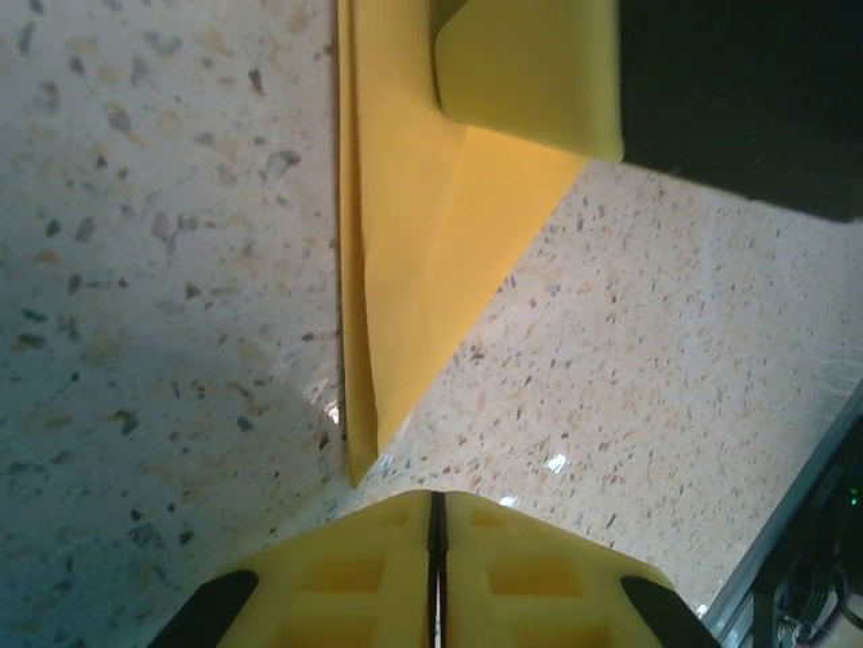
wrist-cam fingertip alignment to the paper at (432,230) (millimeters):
left by 2, up by 42
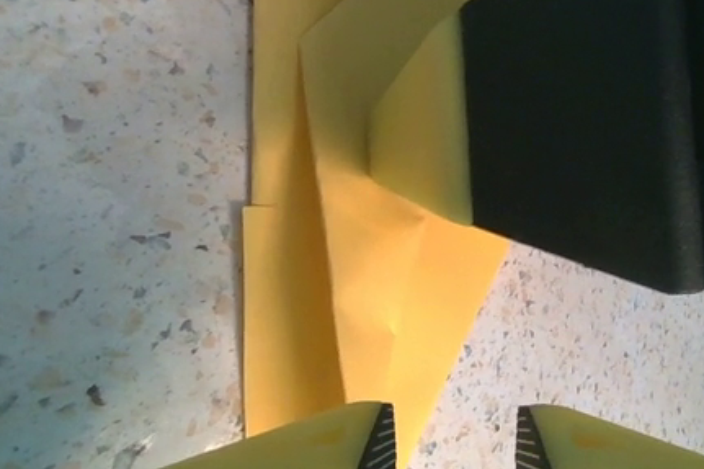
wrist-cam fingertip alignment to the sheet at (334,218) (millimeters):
left by 27, up by 6
